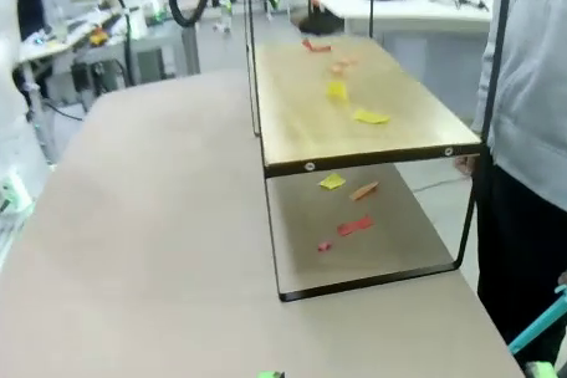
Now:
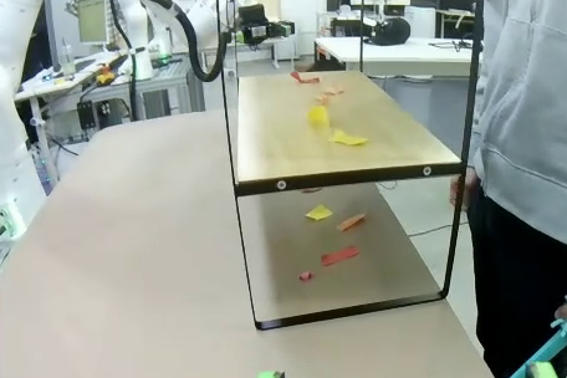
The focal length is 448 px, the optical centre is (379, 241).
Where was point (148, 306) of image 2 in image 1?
[169, 281]
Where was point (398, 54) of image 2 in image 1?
[398, 11]
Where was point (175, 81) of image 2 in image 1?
[170, 39]
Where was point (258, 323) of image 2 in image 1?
[281, 295]
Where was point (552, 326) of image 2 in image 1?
[556, 291]
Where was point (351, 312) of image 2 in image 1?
[371, 284]
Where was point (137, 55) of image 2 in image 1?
[131, 14]
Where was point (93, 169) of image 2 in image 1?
[98, 138]
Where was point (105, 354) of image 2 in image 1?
[130, 333]
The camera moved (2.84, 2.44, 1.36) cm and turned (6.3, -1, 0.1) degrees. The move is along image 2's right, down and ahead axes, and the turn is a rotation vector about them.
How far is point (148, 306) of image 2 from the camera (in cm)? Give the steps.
Same point in image 1: (169, 281)
Lens distortion: too large to triangulate
Estimated depth ≈ 45.5 cm
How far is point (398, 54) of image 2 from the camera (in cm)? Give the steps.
Same point in image 1: (398, 11)
Lens distortion: too large to triangulate
Estimated depth ≈ 189.2 cm
